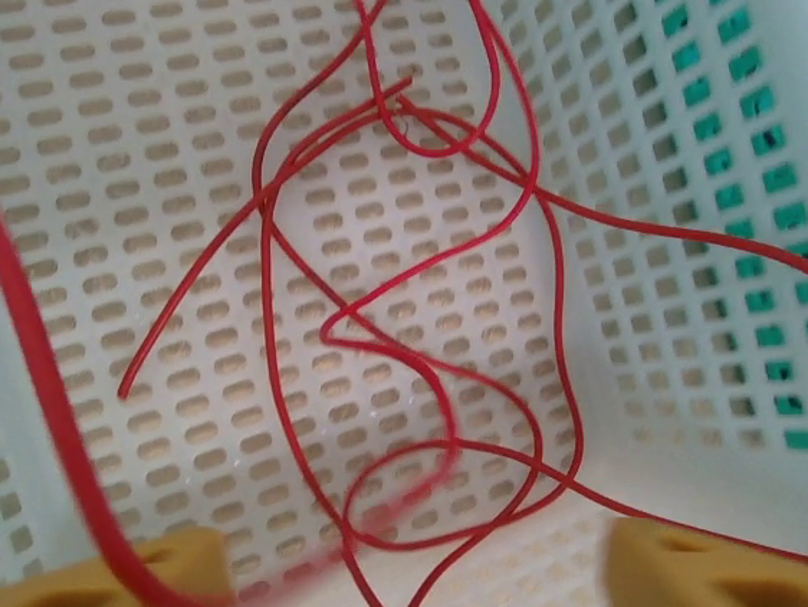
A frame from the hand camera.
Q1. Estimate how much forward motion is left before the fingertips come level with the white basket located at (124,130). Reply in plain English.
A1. 12.9 centimeters forward.

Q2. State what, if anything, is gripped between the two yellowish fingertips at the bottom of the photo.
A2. Nothing is clearly gripped between the fingertips, though a blurry red cord passes close to the left one.

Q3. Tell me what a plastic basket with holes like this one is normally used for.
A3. It is normally used for holding, storing or carrying items.

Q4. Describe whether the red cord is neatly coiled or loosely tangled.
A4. loosely tangled

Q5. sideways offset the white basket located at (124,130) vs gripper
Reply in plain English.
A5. 9.6 centimeters left, roughly.

